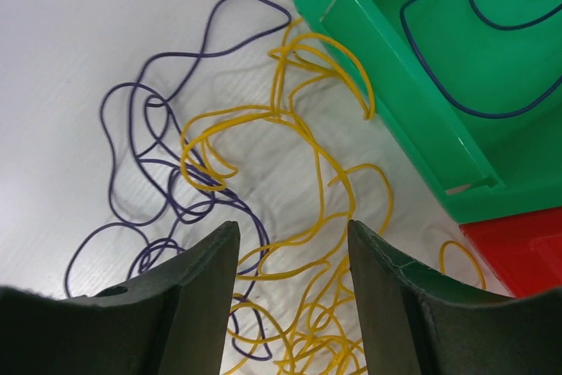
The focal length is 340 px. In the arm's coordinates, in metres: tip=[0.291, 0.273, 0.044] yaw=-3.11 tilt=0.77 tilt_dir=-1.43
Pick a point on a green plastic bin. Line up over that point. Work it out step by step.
Green plastic bin: pixel (538, 160)
Spot straight below the gripper: (299, 210)
Offset right in the image ≈ 0.093 m
Offset up in the image ≈ 0.030 m
Image right, in the arm's axes = (cos(yaw), sin(yaw)) = (cos(-3.11), sin(-3.11)) = (-1.000, -0.032)
Image up, in the arm's axes = (-sin(yaw), cos(yaw)) = (0.032, -1.000)
Move = offset right × image right + offset up × image up = 0.093 × (-1.000, -0.032) + 0.030 × (0.032, -1.000) = (-0.092, -0.033) m
Goal = tip + move = (0.291, 0.273) + (-0.092, -0.033) = (0.199, 0.240) m
Distance to move = √((-0.092)² + (-0.033)²) = 0.098 m
Lined up before moving (within 0.02 m)? 0.098 ≥ 0.02, so no
